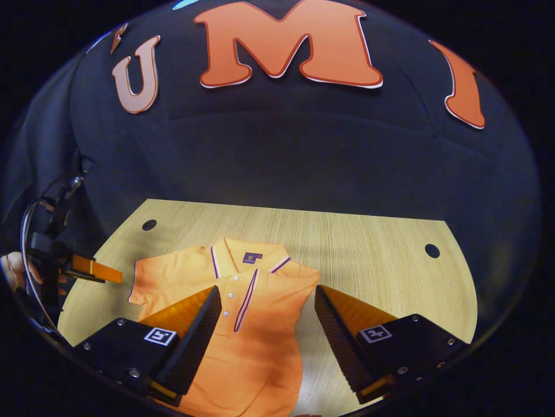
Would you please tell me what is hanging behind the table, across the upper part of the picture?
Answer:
It is a dark cloth backdrop with large letters on it.
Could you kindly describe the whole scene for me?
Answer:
An orange polo shirt lies on a light wooden table, with the two jaws of a gripper reaching in from the bottom of the view. Another gripper device is visible at the left. Behind the table is a dark backdrop with large orange and pinkish letters.
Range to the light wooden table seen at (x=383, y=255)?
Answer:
379 millimetres
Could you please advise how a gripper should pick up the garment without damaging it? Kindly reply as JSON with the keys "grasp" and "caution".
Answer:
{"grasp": "Pinch a fold of the fabric gently and lift slowly", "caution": "Avoid pulling on the buttons or stretching the collar"}
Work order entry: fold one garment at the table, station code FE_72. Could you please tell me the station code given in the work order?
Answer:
The station code is FE_72.
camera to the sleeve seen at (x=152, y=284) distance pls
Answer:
300 millimetres
